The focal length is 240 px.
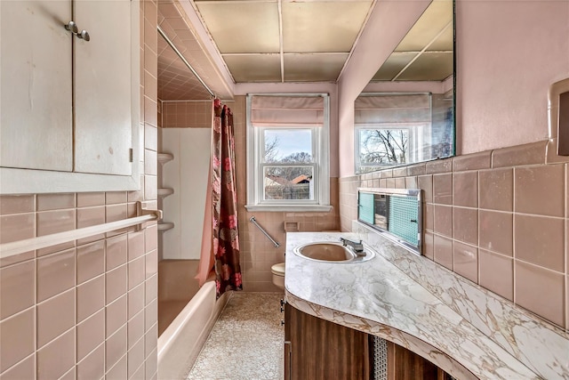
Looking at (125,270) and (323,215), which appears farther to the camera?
(323,215)

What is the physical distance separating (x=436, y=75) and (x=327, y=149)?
1.72 metres

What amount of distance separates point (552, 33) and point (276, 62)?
202 cm

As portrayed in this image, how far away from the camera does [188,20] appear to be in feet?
4.90

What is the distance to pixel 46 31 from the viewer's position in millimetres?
591

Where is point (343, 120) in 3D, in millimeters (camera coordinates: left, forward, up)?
(-574, 2369, 673)

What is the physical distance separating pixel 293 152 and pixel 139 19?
6.23 ft

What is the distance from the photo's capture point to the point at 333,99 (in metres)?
2.64

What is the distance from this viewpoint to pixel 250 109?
8.61ft

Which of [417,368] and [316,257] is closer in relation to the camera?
[417,368]

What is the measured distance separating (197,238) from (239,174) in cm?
83

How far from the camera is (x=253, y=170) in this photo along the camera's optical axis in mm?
2672

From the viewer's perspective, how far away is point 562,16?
1.66ft

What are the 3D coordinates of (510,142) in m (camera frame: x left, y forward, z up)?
(-0.57, 0.62, 0.12)

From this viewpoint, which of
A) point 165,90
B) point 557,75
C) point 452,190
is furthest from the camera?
point 165,90

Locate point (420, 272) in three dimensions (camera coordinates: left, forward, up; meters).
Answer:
(-0.55, 0.98, -0.33)

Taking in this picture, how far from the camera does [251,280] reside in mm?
2646

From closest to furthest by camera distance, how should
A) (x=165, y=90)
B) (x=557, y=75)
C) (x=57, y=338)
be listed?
(x=557, y=75) → (x=57, y=338) → (x=165, y=90)

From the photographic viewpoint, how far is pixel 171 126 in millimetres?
2703

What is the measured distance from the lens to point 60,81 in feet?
2.06

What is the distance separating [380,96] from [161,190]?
85.2 inches

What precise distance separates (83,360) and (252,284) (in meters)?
2.02
